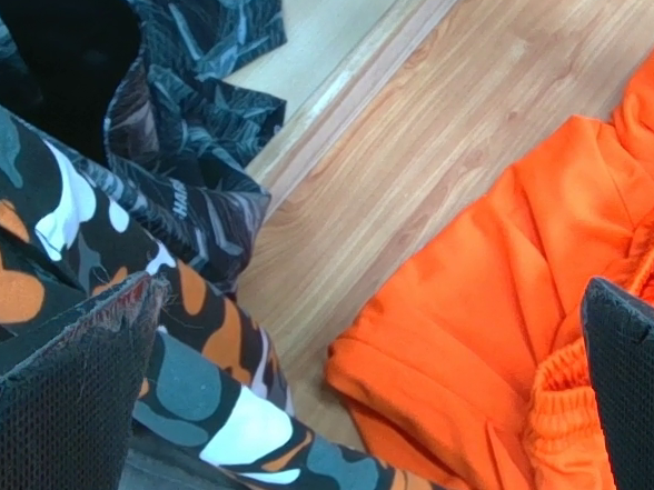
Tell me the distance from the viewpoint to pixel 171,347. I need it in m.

0.212m

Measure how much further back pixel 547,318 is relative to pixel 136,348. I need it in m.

0.347m

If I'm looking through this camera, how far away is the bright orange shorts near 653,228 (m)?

0.470m

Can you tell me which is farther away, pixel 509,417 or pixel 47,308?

pixel 509,417

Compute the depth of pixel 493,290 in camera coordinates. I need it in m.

0.503m

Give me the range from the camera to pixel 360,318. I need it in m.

0.492m

